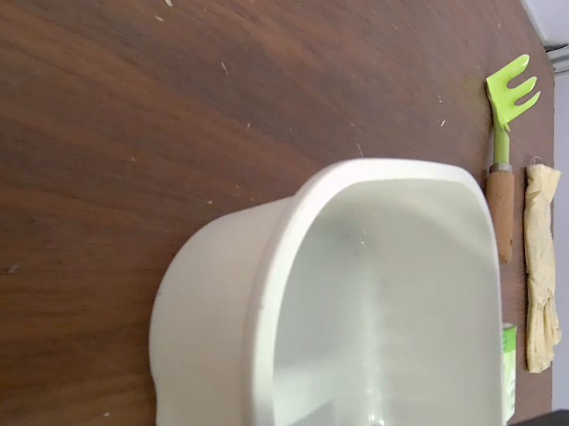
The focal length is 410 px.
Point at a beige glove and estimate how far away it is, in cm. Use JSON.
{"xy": [543, 334], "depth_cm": 54.3}
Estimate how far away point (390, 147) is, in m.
0.26
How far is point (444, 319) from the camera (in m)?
0.21
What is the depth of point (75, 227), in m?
0.12
